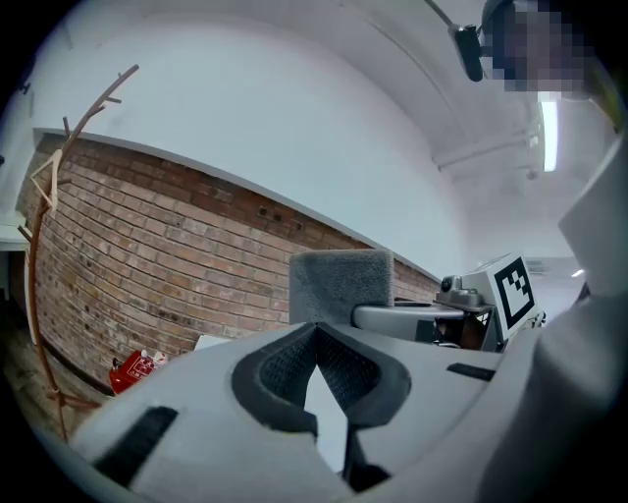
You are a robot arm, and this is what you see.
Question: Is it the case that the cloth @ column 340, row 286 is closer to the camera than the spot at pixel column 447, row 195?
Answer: Yes.

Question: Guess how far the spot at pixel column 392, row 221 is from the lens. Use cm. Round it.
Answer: 88 centimeters.

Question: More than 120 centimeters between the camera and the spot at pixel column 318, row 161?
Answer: No.

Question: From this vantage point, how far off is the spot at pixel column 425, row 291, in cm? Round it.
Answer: 135 centimeters.

